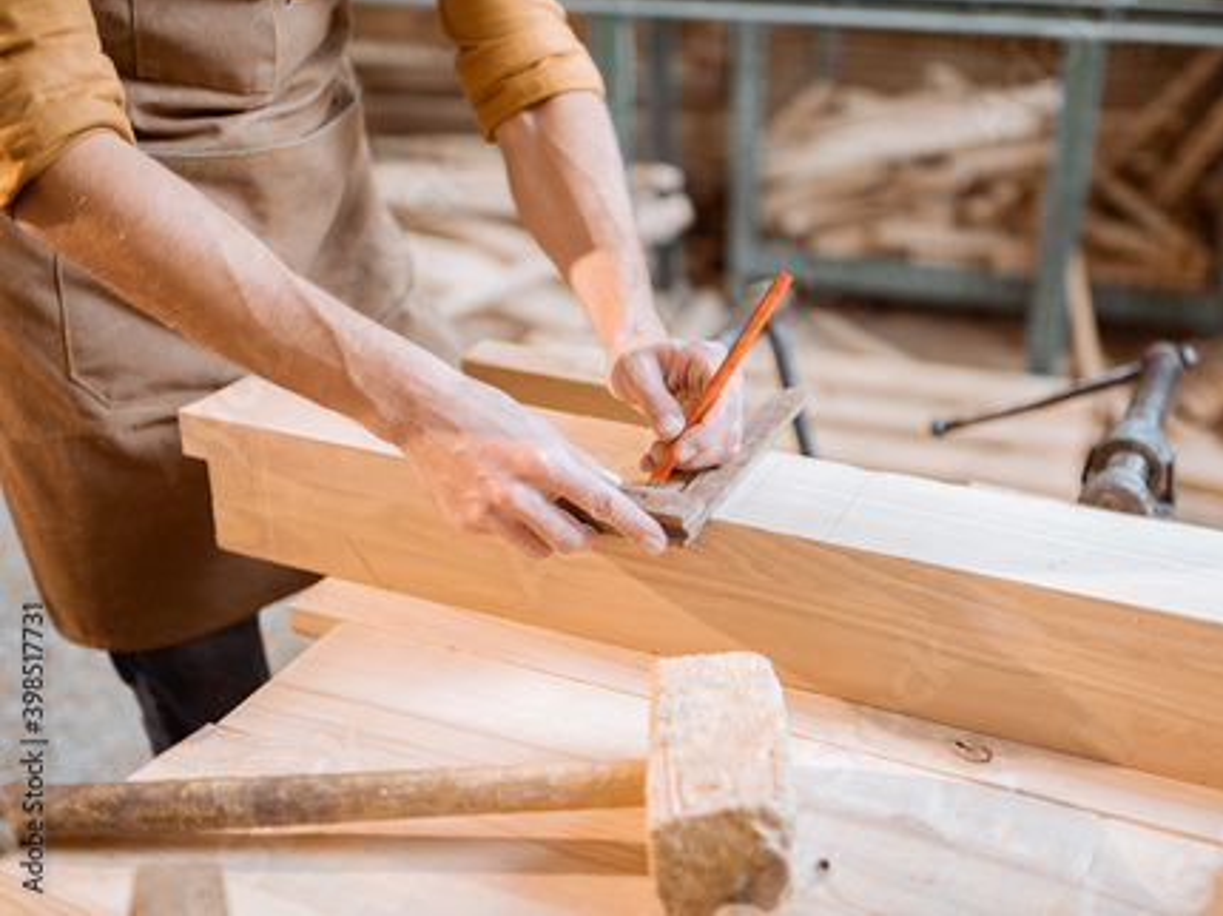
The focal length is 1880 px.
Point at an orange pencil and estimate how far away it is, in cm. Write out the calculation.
Location: (726, 371)
Endpoints: (652, 485), (786, 274)
Span in pixels = sqrt((786 - 652)^2 + (485 - 274)^2) = 250 px
Physical span ≈ 16.5 cm
Distance from the camera = focal length * physical span / span in pixels = 1880 * 16.5 / 250 = 124.1 cm
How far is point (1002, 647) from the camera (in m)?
1.168
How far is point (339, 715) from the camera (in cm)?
119.9
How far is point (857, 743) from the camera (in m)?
1.185
